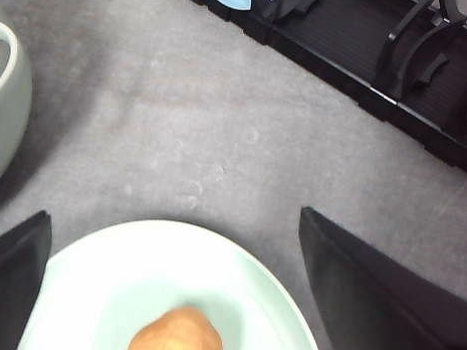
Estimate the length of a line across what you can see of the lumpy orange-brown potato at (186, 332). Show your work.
Actual size ≈ 4.3 cm
Endpoints: (139, 332), (217, 332)
Apparent size = 217 − 139 = 78 px
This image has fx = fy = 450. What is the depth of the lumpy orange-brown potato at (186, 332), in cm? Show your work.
Distance from the camera = focal length × actual size / apparent size = 450 × 4.3 / 78 = 24.8 cm
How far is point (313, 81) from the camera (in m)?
0.382
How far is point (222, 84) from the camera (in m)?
0.387
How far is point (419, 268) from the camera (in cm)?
30.2
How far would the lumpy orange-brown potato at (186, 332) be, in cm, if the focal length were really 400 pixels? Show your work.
Distance from the camera = focal length × actual size / apparent size = 400 × 4.3 / 78 = 22.1 cm
